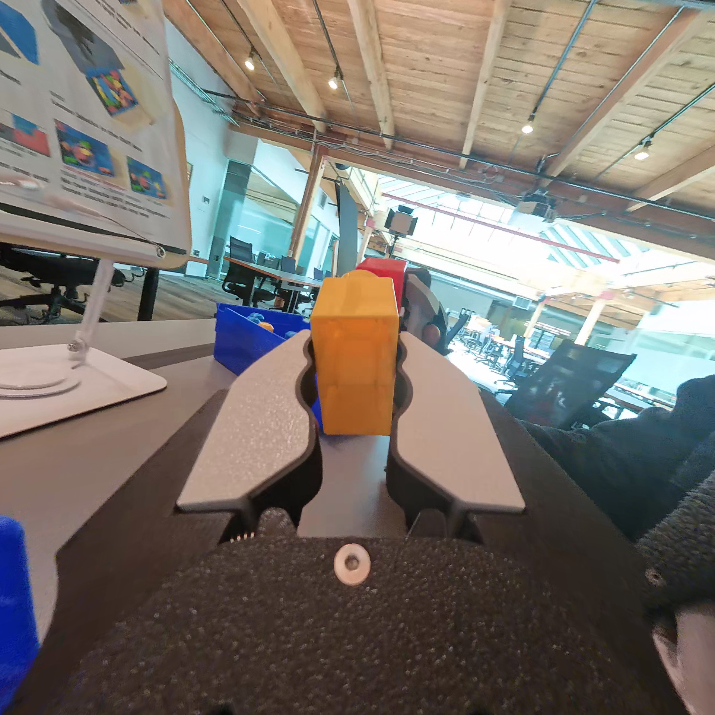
In this picture, how far from the camera is point 625,177? Give it in m. No need to be exact. 4.0 m
Which is the more distant of point 687,199 and point 352,312? point 687,199
Distance of point 630,205 from camera < 2 m? Answer yes or no. no
How much more depth does point 448,24 have than point 176,616? Give it in m. No need to be exact. 2.7 m
Looking at this photo, what's the depth of point 313,387? Give it in m. No need to be exact. 0.1 m
Now find how far point 625,177 is from point 176,616. Give it in m. No need to be exact. 5.8 m
distance from point 448,24 to point 630,205? Give it in m. No need to be exact. 3.4 m
